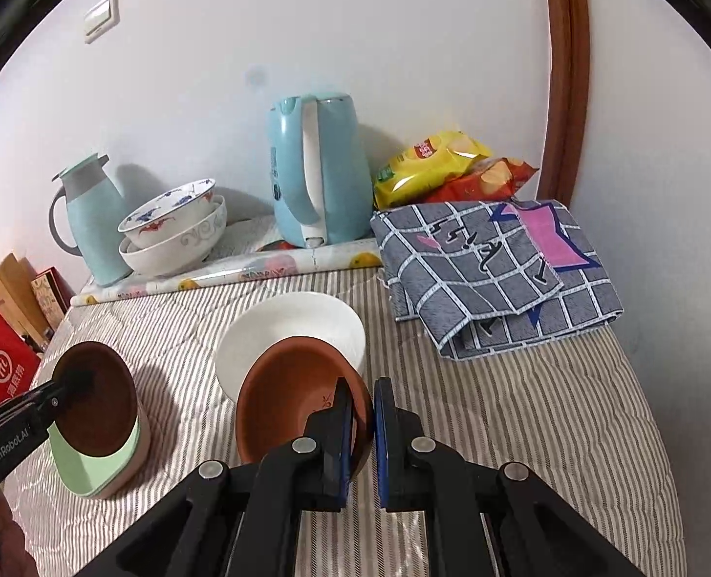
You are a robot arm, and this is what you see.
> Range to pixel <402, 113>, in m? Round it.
0.43 m
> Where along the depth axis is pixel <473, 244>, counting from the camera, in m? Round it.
0.31 m
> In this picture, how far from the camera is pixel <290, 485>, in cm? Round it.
6 cm
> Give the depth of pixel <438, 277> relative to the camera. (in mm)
259 mm
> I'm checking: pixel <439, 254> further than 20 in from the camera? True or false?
False
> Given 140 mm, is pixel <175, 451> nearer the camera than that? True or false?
False
